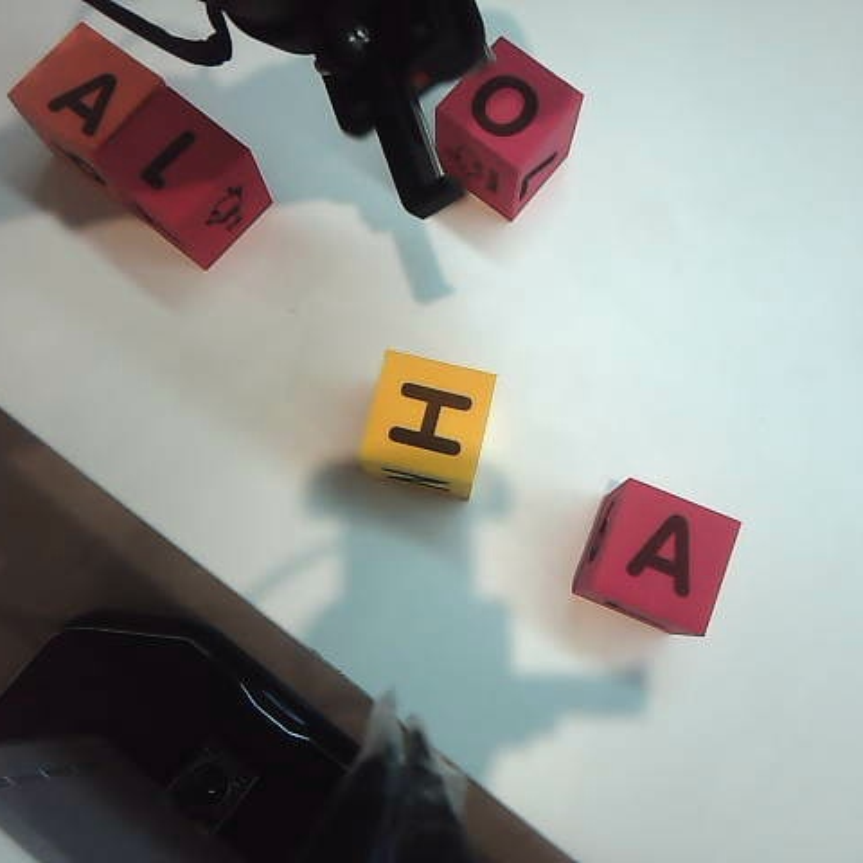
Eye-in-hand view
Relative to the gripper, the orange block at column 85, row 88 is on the left.
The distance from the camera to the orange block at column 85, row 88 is 38.4 cm.
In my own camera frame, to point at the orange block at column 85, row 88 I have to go up.
